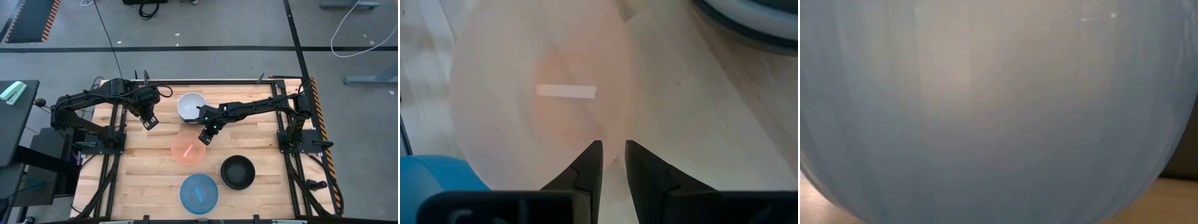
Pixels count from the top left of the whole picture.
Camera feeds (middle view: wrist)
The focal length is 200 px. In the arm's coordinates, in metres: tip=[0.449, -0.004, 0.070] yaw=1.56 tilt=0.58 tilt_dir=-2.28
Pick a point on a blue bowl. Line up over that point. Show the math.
Blue bowl: pixel (434, 177)
Going straight down, the gripper lands at: (648, 134)
Error right in the image ≈ -0.198 m
Error up in the image ≈ -0.046 m
Image right, in the arm's axes = (cos(yaw), sin(yaw)) = (cos(1.56), sin(1.56)) = (0.011, 1.000)
Image up, in the arm's axes = (-sin(yaw), cos(yaw)) = (-1.000, 0.011)
Move = error right × image right + error up × image up = -0.198 × (0.011, 1.000) + (-0.046) × (-1.000, 0.011) = (0.044, -0.199) m
Goal = tip + move = (0.449, -0.004) + (0.044, -0.199) = (0.493, -0.203) m
Distance to move = √(0.044² + (-0.199)²) = 0.204 m
Lined up to begin with (within 0.02 m)? 0.204 ≥ 0.02, so no
